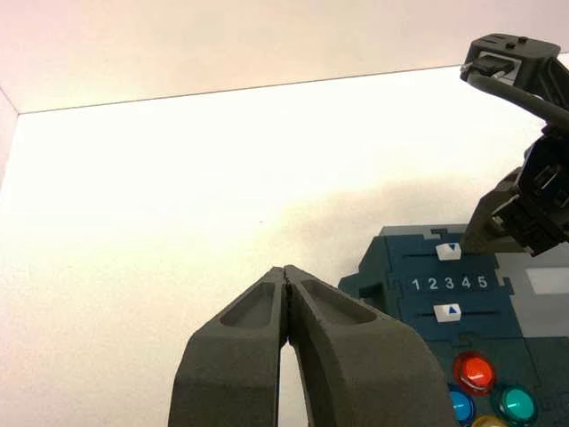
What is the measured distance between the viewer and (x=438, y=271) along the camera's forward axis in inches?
14.26

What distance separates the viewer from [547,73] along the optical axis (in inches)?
10.12

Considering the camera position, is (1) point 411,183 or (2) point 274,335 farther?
(1) point 411,183

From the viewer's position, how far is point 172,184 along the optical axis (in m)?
0.51

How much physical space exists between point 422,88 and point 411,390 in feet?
2.03

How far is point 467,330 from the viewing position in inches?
13.23

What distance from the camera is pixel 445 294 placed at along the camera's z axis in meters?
0.35

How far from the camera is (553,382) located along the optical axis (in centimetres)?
31.9

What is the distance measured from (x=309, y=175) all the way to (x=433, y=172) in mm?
166

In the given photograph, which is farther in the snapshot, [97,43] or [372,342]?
[97,43]

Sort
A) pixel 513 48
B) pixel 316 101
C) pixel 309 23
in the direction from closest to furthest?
pixel 513 48, pixel 309 23, pixel 316 101

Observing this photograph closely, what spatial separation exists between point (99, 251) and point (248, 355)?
0.44 metres

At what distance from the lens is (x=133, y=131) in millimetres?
550

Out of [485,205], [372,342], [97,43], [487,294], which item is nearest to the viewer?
[372,342]

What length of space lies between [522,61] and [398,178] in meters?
0.28

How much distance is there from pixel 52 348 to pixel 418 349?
436 millimetres

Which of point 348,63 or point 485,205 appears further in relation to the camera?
point 348,63

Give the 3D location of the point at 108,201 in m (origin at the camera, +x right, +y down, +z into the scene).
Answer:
(-0.231, -0.016, 0.490)

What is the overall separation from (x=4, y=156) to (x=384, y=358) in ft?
1.97

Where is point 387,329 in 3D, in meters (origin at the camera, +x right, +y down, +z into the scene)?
(0.023, 0.026, 0.087)

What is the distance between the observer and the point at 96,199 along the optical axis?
19.29 inches

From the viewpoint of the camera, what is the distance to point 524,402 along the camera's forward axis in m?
0.30

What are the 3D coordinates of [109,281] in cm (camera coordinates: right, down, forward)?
(-20.3, 7.9, 43.4)
